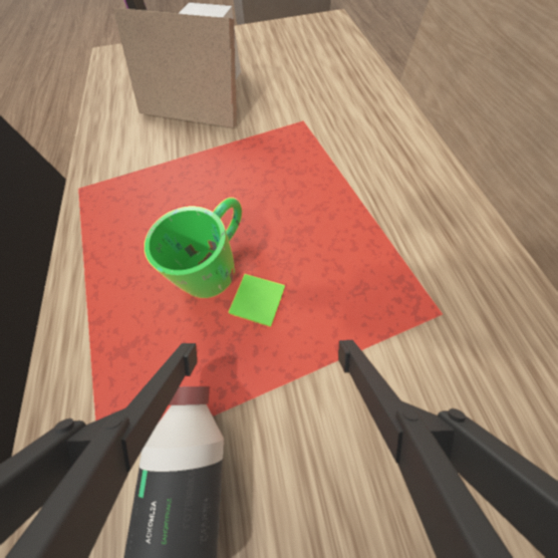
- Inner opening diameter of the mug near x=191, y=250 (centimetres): 6 centimeters
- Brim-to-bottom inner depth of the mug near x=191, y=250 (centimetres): 6 centimeters
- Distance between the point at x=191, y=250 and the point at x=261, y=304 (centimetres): 10 centimeters
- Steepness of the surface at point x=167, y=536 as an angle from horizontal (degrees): 13°
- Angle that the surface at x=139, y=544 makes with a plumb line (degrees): 69°
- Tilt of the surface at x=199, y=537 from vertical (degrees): 38°
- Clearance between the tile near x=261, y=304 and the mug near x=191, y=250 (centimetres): 1 centimeter
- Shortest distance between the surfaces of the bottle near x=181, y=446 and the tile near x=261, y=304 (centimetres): 7 centimeters
